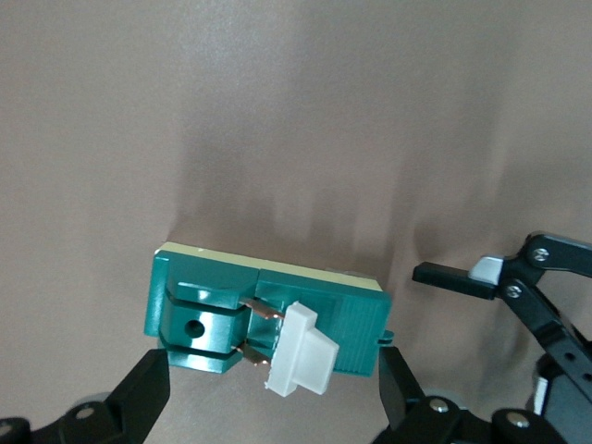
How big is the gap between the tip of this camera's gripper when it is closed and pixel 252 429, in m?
0.089

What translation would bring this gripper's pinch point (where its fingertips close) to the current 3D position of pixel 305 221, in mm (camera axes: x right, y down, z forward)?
(15, -61, 31)

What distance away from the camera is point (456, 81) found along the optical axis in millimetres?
183

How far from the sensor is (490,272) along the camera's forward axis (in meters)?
0.161

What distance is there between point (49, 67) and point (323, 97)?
136mm

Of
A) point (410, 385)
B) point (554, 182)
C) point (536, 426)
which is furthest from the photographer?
point (554, 182)

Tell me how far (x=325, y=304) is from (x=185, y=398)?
0.369 ft

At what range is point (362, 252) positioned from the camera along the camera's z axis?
0.199 metres

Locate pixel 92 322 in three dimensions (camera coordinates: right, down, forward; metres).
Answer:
(-0.117, 0.056, 0.201)

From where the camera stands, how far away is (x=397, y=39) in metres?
0.177

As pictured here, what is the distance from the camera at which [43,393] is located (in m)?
0.209

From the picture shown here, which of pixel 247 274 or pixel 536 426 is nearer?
pixel 536 426

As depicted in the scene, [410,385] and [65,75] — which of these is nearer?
[410,385]

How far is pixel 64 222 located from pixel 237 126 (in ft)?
0.348

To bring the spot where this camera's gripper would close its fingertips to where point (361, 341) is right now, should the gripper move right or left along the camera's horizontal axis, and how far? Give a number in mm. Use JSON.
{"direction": "right", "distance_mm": 41}

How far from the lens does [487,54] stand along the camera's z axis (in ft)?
0.592

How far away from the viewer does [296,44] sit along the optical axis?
0.176m

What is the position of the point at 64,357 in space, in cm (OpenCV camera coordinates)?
(-13.5, 7.8, 20.5)

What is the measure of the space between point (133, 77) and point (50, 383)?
0.181 metres

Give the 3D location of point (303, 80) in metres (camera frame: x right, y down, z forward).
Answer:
(0.003, -0.072, 0.180)

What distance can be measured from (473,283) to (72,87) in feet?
0.709

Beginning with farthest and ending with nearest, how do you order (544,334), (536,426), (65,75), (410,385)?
(65,75) > (544,334) > (410,385) > (536,426)

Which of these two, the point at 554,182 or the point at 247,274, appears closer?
the point at 247,274

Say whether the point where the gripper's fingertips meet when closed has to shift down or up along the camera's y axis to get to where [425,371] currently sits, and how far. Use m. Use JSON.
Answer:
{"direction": "down", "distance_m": 0.030}

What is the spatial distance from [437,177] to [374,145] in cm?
3.9

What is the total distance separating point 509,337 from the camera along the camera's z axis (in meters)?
0.214

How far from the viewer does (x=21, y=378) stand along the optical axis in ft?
0.679
